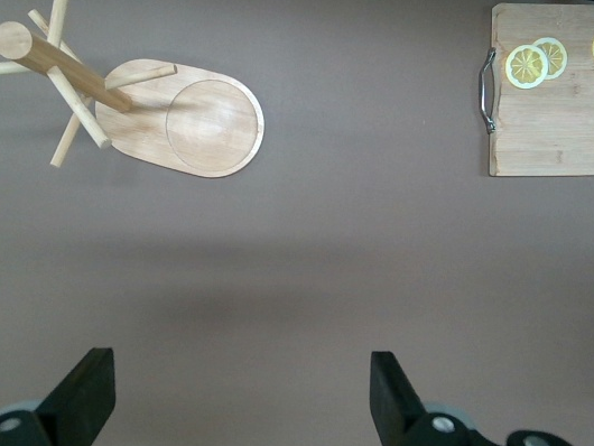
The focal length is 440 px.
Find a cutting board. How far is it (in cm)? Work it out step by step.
Position in the image: (550, 122)
Endpoints: (558, 5), (558, 175)
Size in pixels = 175 - 5 = 170 px
Physical size ≈ 23.5 cm
Distance from the camera = focal length × physical size / size in pixels = 440 × 23.5 / 170 = 60.8 cm
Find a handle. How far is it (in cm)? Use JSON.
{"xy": [493, 52], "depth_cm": 59.6}
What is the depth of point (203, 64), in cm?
57.2
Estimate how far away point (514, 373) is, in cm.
64.4
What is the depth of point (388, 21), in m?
0.589
